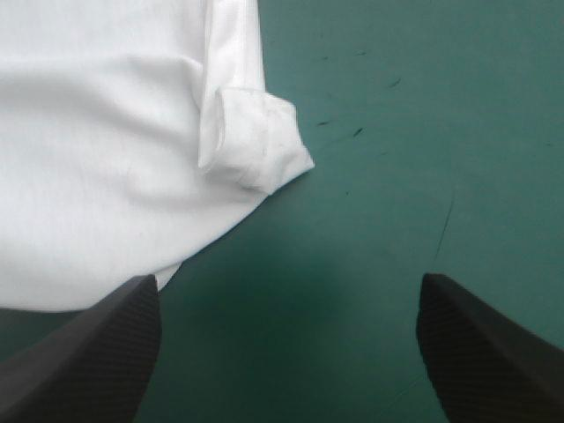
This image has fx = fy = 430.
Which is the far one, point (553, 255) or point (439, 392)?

Probably point (553, 255).

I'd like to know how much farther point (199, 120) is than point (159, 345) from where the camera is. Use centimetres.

by 10.5 cm

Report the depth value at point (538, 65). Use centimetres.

Estimated at 24.2 cm.

